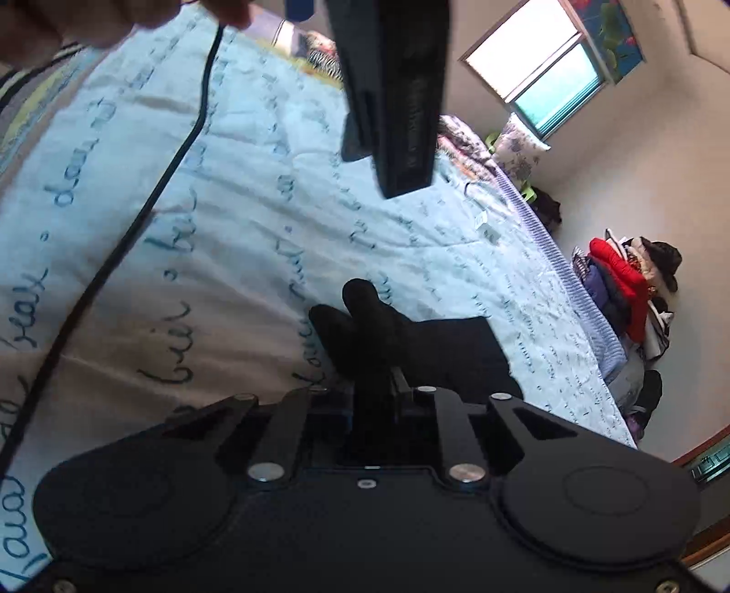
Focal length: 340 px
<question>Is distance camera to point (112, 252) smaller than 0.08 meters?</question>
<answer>no</answer>
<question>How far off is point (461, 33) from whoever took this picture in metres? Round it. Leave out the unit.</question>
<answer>1.63</answer>
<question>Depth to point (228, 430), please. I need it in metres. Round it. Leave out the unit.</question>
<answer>0.07</answer>
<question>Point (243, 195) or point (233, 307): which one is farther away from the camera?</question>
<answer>point (243, 195)</answer>
